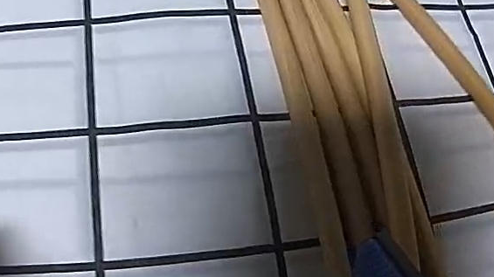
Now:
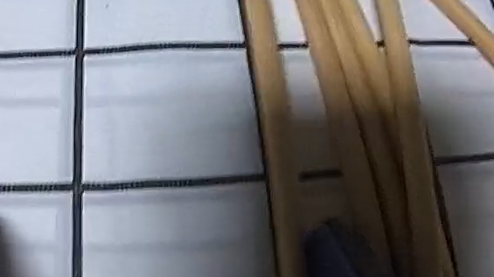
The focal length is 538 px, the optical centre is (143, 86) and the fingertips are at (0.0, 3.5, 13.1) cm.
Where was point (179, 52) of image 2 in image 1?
[174, 19]
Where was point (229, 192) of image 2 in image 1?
[223, 130]
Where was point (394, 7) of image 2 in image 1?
out of view
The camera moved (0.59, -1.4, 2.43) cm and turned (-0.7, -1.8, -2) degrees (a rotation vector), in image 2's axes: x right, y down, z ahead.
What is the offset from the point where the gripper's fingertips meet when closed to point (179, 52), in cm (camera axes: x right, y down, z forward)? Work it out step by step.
Match in image 1: (174, 19)
Lens distortion: small
Corrected for the turn = (174, 19) rotated by (0.7, 1.8, 2) degrees = (194, 14)
Parallax in y = 14 - 52 = -38 px
Pixels from centre = 14 - 86 = -72 px
Depth = (focal length · move down - pixels from centre · move ahead) / parallax = (538 · (-1.4) - (-72) · 2.43) / (-38) = (-753.2 - (-174.96)) / (-38) = -578.24 / (-38) = 15.2 cm
Right of the camera = (x - centre x) · depth / focal length = (179 - 143) · 15.2 / 538 = 1.0 cm
Down from the camera = (y - centre y) · depth / focal length = (52 - 86) · 15.2 / 538 = -1.0 cm
From the fingertips = (right, down, depth) - fingertips = (1.0, -1.0, 15.2) - (0.0, 3.5, 13.1) = (1.0, -4.5, 2.1) cm
Between the fingers? no
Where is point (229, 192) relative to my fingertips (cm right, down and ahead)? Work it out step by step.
Match in image 1: (223, 130)
Lens distortion: small
Corrected for the turn = (223, 130) rotated by (0.7, 1.8, 2) degrees = (239, 127)
Parallax in y = 127 - 192 = -65 px
Pixels from centre = 127 - 86 = 41 px
Depth = (focal length · move down - pixels from centre · move ahead) / parallax = (538 · (-1.4) - 41 · 2.43) / (-65) = (-753.2 - 99.63) / (-65) = -852.83 / (-65) = 13.1 cm
Right of the camera = (x - centre x) · depth / focal length = (229 - 143) · 13.1 / 538 = 2.1 cm
Down from the camera = (y - centre y) · depth / focal length = (192 - 86) · 13.1 / 538 = 2.6 cm
From the fingertips = (right, down, depth) - fingertips = (2.1, 2.6, 13.1) - (0.0, 3.5, 13.1) = (2.1, -0.9, 0.0) cm
Between the fingers? maybe
